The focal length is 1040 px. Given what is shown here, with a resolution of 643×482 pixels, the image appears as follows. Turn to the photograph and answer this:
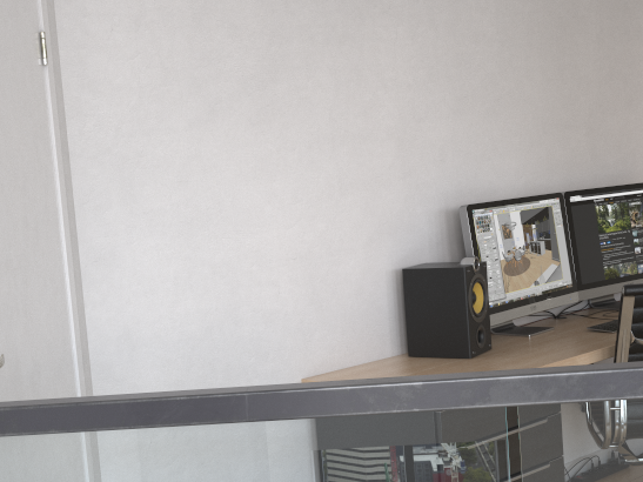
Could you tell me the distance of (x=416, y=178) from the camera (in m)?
4.01

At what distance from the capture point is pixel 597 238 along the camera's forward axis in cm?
461

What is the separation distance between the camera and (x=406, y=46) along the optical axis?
13.0 feet

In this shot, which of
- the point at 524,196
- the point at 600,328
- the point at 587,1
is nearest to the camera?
the point at 600,328

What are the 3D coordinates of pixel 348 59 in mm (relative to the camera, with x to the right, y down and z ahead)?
(92, -643, 3760)

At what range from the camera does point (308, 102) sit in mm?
3623

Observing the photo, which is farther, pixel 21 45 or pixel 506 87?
pixel 506 87

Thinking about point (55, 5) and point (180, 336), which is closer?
point (55, 5)

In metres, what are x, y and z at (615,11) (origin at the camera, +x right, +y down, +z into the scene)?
(1.33, -1.04, 4.96)

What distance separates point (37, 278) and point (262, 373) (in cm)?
111

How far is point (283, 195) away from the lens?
11.6ft

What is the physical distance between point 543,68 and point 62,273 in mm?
2556

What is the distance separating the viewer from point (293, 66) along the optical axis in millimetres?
3577

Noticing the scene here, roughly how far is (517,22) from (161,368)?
2.23 m

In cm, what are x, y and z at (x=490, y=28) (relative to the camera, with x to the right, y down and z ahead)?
(67, -85, 432)

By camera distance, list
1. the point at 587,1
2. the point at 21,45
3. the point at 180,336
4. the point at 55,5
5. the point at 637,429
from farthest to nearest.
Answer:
the point at 587,1 > the point at 180,336 > the point at 55,5 > the point at 21,45 > the point at 637,429

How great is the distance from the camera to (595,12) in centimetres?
485

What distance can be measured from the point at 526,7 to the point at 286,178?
154 centimetres

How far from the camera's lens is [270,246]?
11.5 ft

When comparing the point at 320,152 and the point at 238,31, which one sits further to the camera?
the point at 320,152

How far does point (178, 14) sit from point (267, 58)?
0.38m

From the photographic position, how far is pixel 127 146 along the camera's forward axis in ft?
10.2

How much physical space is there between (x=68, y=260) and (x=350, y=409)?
4.58 ft
